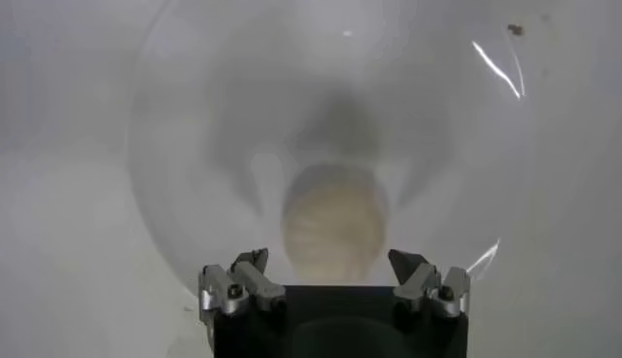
For this image, is the surface at (305, 211) less than 0.1m away from the camera? Yes or no?

no

Is it more than 0.6m from the camera to the surface at (260, 232)? Yes or no?

no

I want to know how far the surface at (402, 47) is from the camera. Measure in m.

0.261

